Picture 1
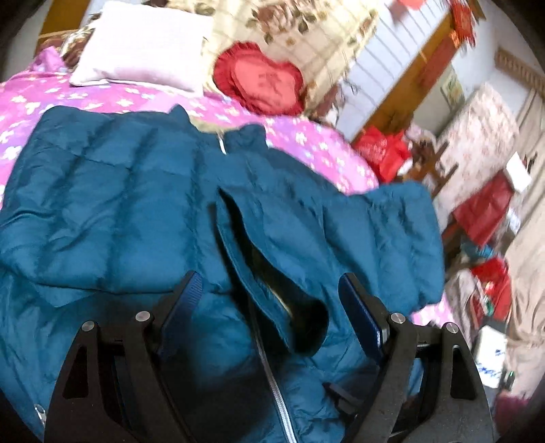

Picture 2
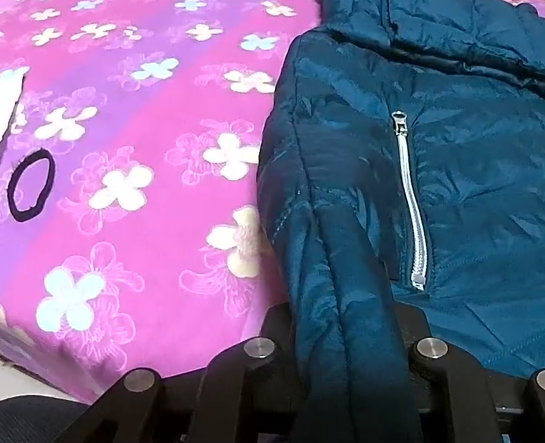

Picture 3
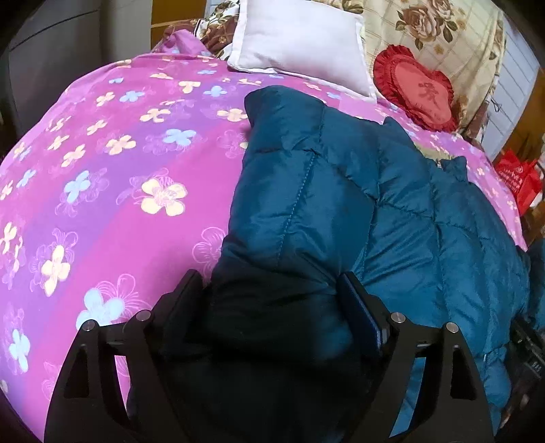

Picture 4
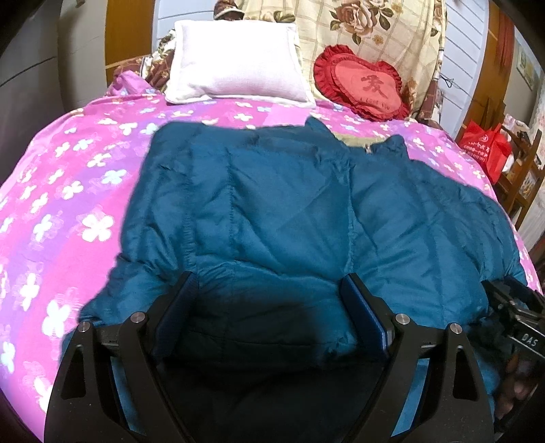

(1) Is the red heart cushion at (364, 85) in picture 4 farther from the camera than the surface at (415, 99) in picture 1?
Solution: no
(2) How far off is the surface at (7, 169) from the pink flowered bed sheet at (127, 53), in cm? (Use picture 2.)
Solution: around 16.9 centimetres
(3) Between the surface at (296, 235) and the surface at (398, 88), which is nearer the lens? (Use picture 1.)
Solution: the surface at (296, 235)
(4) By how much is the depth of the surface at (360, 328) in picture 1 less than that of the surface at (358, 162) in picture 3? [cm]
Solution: 5.0 centimetres
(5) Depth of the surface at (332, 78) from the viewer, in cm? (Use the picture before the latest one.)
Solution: around 44.3 centimetres
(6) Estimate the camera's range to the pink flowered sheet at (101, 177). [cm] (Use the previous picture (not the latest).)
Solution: around 15.2 centimetres
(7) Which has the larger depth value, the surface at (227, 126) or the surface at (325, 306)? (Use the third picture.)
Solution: the surface at (227, 126)
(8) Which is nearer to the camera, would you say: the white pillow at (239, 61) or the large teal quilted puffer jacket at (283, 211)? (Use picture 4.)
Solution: the large teal quilted puffer jacket
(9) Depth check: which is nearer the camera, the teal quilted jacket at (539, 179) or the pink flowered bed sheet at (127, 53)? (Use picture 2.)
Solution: the teal quilted jacket
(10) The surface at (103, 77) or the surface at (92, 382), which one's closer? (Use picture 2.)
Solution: the surface at (92, 382)
